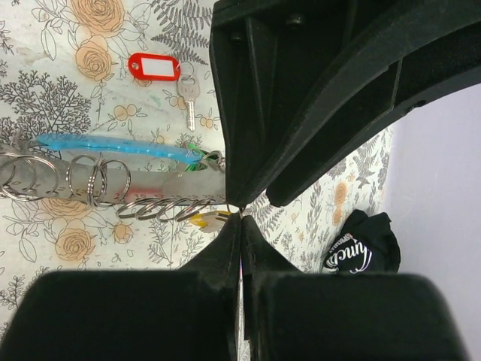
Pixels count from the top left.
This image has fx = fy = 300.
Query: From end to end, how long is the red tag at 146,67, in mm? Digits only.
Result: 46
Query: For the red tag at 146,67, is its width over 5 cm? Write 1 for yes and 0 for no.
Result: 0
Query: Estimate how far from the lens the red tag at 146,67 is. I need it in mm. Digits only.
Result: 250
